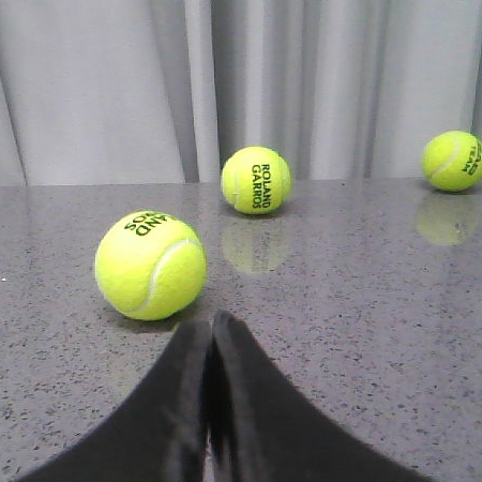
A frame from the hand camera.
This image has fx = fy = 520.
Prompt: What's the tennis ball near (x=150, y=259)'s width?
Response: I'd put it at 6.6 centimeters.

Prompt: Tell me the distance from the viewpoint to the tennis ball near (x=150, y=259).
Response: The tennis ball near (x=150, y=259) sits about 30.1 centimeters away.

